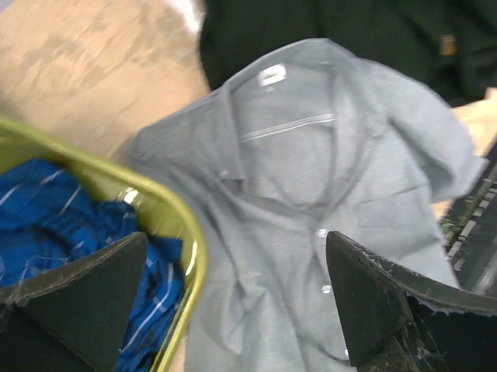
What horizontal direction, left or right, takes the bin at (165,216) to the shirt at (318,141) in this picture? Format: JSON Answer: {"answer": "right"}
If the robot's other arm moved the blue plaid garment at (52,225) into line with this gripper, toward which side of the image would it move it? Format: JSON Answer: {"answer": "right"}
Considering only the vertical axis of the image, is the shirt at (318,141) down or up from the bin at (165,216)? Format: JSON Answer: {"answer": "up"}
